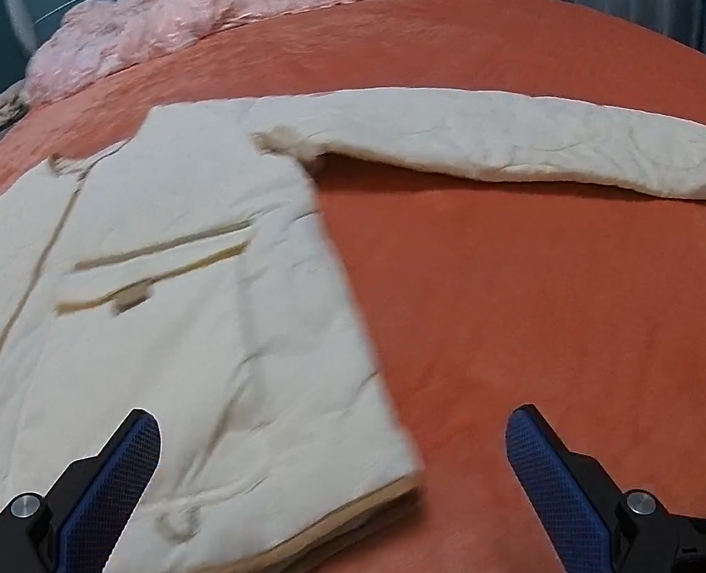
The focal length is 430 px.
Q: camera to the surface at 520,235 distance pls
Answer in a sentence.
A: In this image, the depth of the surface at 520,235 is roughly 261 mm.
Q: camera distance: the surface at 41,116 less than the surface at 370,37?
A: No
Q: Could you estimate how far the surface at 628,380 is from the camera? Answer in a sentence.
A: From the viewpoint of this photo, the surface at 628,380 is 177 mm away.
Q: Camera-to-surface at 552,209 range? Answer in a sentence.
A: The surface at 552,209 is at a depth of 274 mm.
